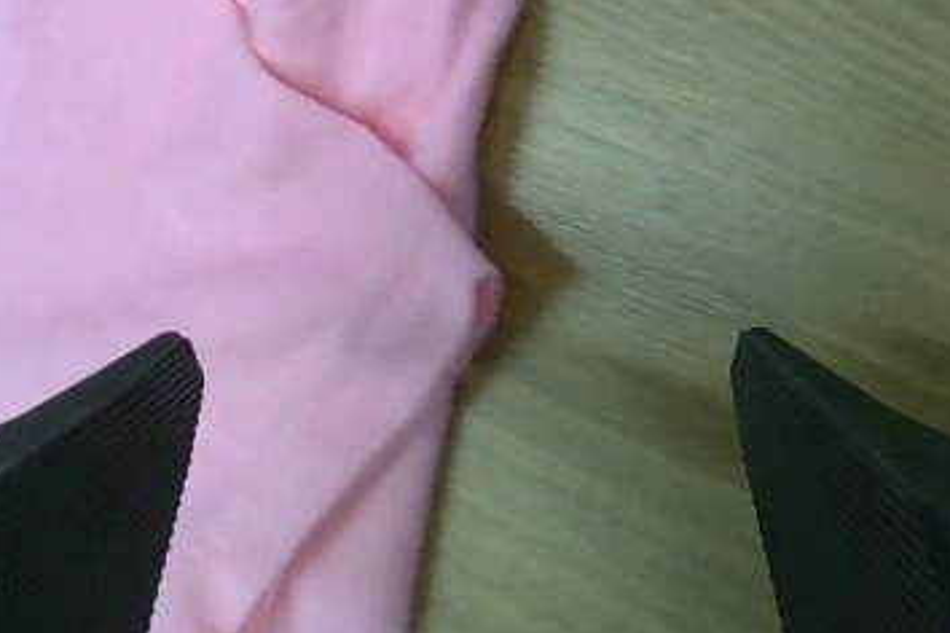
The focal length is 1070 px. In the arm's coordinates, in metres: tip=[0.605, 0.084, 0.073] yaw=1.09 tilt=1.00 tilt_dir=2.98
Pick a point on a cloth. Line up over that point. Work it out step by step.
Cloth: pixel (132, 28)
Where the gripper would land: (588, 335)
Gap right in the picture ≈ -0.110 m
Gap up in the picture ≈ 0.069 m
Picture right, in the arm's axes = (cos(yaw), sin(yaw)) = (cos(1.09), sin(1.09)) = (0.462, 0.887)
Picture up, in the arm's axes = (-sin(yaw), cos(yaw)) = (-0.887, 0.462)
Move = gap right × picture right + gap up × picture up = -0.110 × (0.462, 0.887) + 0.069 × (-0.887, 0.462) = (-0.112, -0.066) m
Target = tip + move = (0.605, 0.084) + (-0.112, -0.066) = (0.493, 0.018) m
Distance to move = √((-0.112)² + (-0.066)²) = 0.130 m
Lined up before moving (within 0.02 m)? 0.130 ≥ 0.02, so no
